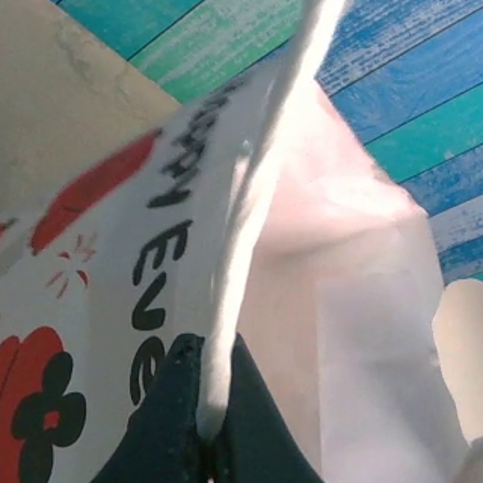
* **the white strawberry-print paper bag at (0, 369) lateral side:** Left
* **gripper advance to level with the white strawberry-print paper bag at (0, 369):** 47 millimeters
